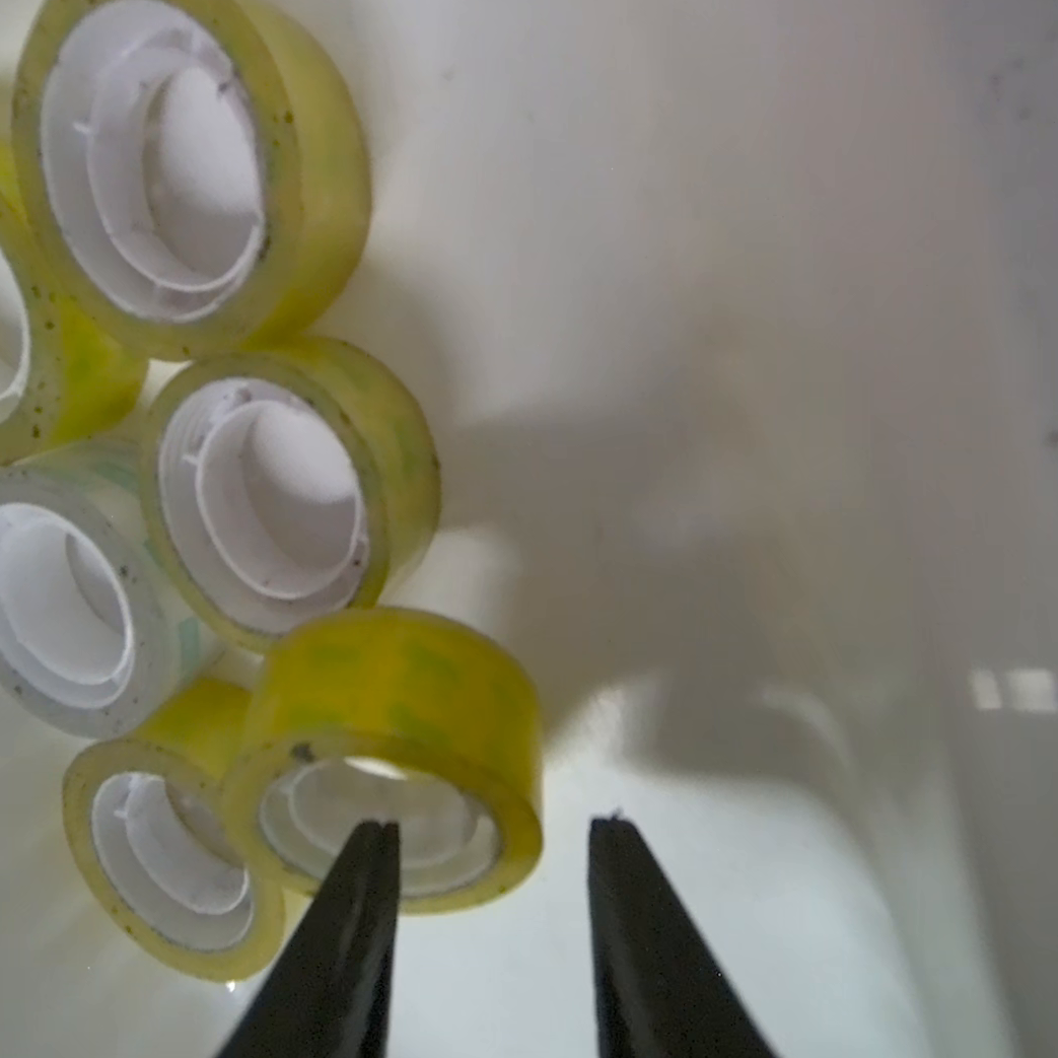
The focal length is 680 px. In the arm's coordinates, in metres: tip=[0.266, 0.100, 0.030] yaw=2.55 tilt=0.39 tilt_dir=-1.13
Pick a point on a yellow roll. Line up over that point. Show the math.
Yellow roll: pixel (394, 714)
Where the gripper would land: (488, 854)
Error right in the picture ≈ -0.008 m
Error up in the picture ≈ 0.027 m
Picture right, in the arm's axes = (cos(yaw), sin(yaw)) = (cos(2.55), sin(2.55)) = (-0.830, 0.558)
Picture up, in the arm's axes = (-sin(yaw), cos(yaw)) = (-0.558, -0.830)
Move = error right · picture right + error up · picture up = -0.008 · (-0.830, 0.558) + 0.027 · (-0.558, -0.830) = (-0.008, -0.027) m
New position = tip + move = (0.266, 0.100) + (-0.008, -0.027) = (0.258, 0.073) m
Length of the move = √((-0.008)² + (-0.027)²) = 0.028 m
Lined up before the move (within 0.02 m)? 0.028 ≥ 0.02, so no
